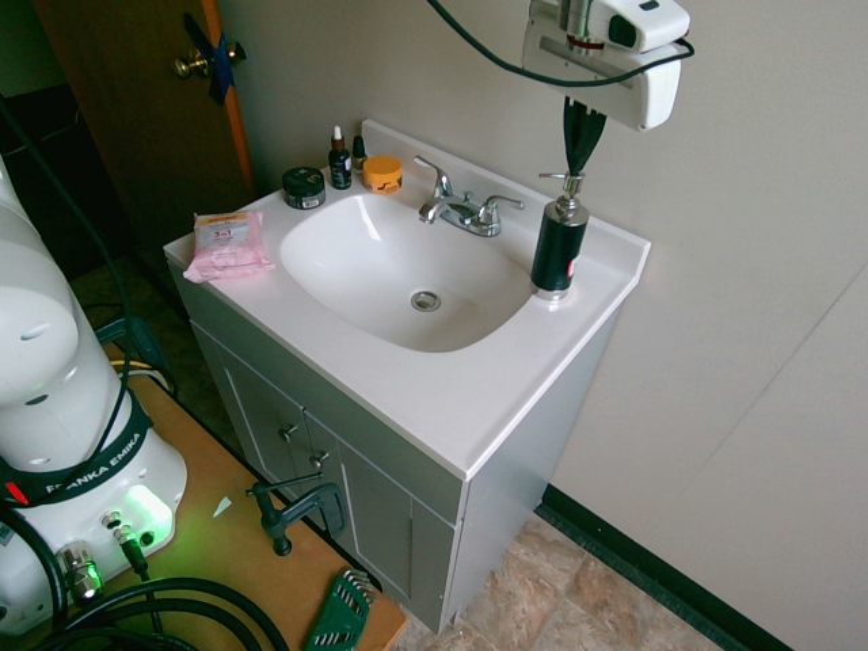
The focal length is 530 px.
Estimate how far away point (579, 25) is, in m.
0.522
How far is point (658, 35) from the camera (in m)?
0.482
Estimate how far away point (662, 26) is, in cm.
48.1
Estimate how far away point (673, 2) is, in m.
0.499
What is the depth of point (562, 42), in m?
0.583
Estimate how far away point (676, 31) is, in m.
0.491
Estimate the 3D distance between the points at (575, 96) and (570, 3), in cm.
10.9
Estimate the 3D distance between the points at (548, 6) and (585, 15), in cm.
9.3
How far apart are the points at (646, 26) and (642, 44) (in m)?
0.014
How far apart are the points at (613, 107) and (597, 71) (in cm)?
4.1
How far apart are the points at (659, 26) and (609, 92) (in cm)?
8.4
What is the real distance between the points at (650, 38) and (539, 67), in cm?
16.7
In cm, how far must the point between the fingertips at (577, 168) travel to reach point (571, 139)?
4.4
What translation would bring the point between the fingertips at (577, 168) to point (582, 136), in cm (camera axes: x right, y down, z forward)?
-0.7, -2.4, -4.9
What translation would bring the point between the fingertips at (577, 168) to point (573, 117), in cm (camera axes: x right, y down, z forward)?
-1.8, -4.6, -5.0
